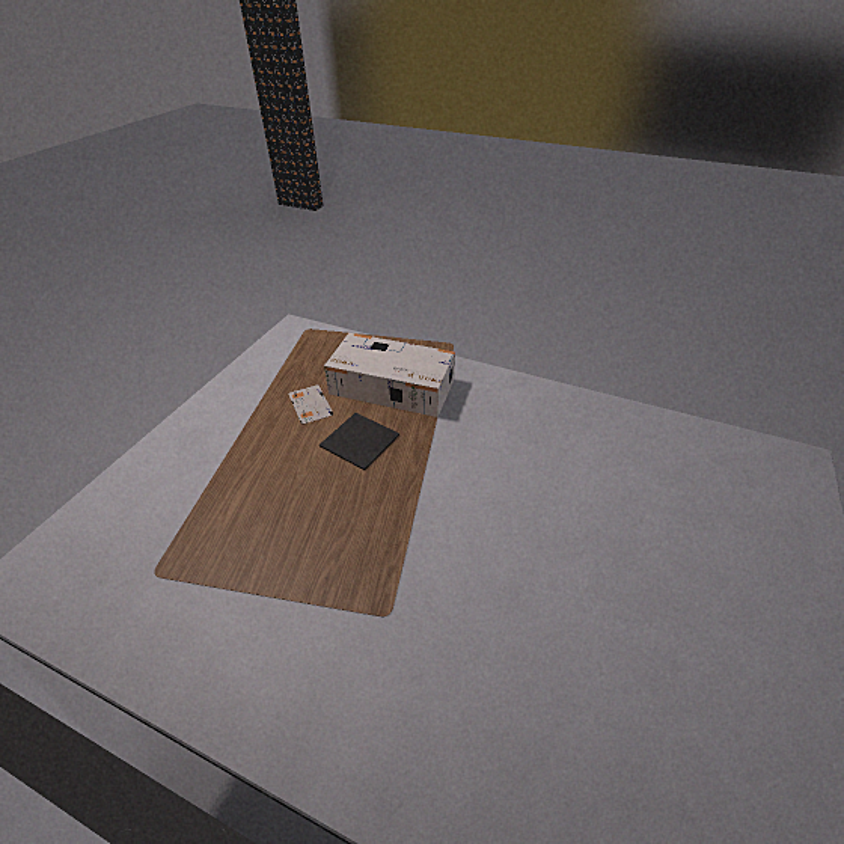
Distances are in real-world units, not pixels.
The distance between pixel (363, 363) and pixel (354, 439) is 13 centimetres.
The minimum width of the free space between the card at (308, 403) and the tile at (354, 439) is 3 centimetres.
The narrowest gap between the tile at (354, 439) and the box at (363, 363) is 3 centimetres.
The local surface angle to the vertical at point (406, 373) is 89 deg.
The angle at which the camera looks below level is 43 deg.
